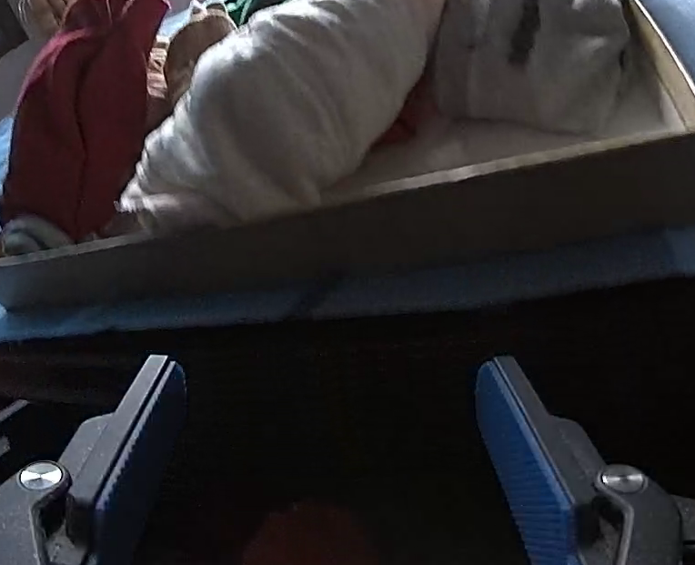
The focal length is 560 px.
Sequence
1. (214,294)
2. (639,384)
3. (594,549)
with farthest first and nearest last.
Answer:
(214,294)
(639,384)
(594,549)

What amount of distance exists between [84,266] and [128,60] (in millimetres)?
106

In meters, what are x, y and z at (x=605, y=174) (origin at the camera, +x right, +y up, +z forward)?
(0.062, 0.025, 0.123)

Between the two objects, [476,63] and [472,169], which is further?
[476,63]

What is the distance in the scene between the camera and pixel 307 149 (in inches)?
6.42

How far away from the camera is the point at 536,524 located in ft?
0.268

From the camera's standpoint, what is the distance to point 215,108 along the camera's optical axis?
0.158 metres

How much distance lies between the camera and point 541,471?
0.082 m

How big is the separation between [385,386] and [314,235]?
47 mm

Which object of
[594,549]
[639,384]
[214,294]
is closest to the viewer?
[594,549]

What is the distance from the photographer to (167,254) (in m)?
0.175

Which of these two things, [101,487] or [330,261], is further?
[330,261]

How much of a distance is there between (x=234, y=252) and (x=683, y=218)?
5.06 inches

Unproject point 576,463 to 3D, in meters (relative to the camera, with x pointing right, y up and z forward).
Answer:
(0.037, -0.030, 0.082)

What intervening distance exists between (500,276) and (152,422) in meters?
0.090

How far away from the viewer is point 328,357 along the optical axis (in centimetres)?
15.4

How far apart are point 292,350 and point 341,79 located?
3.27 inches

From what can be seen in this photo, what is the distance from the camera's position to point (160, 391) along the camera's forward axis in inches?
4.23

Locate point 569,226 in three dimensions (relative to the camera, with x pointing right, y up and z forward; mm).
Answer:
(57, 13, 135)

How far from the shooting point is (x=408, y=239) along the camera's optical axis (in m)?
0.150

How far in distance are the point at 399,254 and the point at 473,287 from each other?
2.4 centimetres

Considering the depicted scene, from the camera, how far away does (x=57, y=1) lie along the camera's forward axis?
1.043 meters

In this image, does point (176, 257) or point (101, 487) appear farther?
point (176, 257)
